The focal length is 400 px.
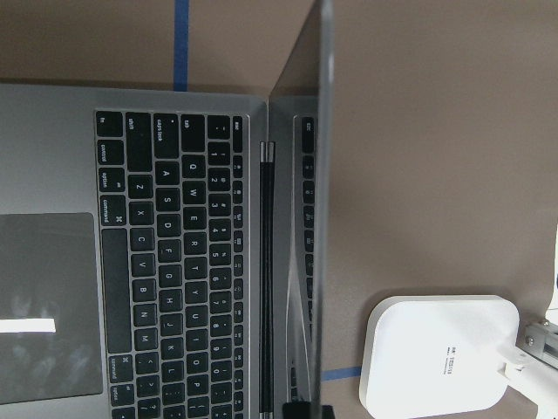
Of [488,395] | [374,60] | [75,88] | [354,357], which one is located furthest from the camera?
[488,395]

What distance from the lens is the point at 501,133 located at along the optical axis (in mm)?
386

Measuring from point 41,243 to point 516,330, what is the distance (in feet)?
1.440

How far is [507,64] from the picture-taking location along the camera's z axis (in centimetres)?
37.6

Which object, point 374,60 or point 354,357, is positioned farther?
point 354,357

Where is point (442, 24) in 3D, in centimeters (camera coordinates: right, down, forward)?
(14.1, -16.2, 34.9)

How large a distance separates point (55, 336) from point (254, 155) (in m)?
0.197

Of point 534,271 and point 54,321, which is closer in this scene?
point 54,321

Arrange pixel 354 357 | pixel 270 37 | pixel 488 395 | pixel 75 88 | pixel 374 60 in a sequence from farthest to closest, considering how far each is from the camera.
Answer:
pixel 488 395, pixel 354 357, pixel 374 60, pixel 270 37, pixel 75 88

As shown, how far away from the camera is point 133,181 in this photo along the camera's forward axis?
291mm

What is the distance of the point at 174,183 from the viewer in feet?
0.985

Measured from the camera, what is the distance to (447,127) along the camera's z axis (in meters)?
0.367

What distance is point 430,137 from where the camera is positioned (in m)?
0.363

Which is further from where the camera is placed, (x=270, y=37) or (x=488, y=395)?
(x=488, y=395)

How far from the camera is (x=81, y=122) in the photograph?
0.276 meters

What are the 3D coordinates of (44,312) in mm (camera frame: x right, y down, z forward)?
(-167, 72, 287)

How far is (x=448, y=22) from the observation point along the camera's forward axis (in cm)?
35.1

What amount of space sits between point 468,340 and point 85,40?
415 mm

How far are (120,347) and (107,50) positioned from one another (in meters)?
0.216

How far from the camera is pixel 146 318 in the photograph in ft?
1.012

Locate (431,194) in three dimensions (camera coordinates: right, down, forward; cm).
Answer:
(14.0, -1.6, 37.3)

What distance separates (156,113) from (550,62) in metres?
0.373

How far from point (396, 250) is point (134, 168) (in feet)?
0.772
